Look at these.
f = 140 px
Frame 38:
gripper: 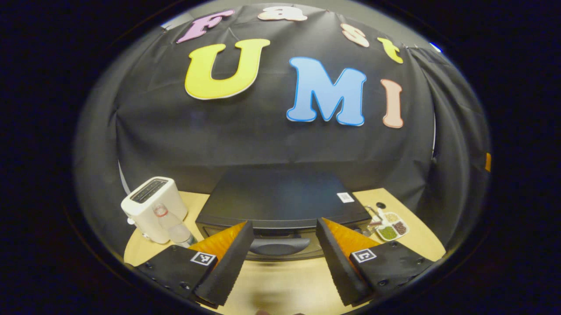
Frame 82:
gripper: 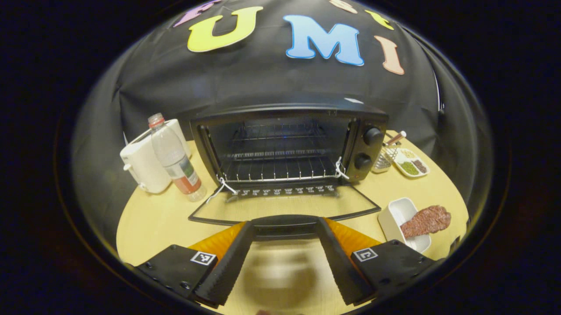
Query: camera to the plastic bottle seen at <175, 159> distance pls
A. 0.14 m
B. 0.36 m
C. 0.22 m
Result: C.
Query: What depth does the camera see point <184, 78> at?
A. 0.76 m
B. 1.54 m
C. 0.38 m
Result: C.
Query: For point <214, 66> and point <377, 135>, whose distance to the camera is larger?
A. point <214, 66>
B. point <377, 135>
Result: A.
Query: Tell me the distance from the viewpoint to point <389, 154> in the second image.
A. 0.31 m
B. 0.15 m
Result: A.
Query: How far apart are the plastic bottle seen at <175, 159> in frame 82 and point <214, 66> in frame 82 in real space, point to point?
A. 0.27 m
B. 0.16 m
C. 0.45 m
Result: C.
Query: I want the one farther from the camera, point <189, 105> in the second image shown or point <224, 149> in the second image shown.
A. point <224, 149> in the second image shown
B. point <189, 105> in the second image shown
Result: B.
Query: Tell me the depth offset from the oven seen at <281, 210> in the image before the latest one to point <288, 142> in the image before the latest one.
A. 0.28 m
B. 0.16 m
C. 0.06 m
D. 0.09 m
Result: A.
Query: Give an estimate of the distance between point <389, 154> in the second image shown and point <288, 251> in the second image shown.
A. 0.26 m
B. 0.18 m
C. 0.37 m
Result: C.
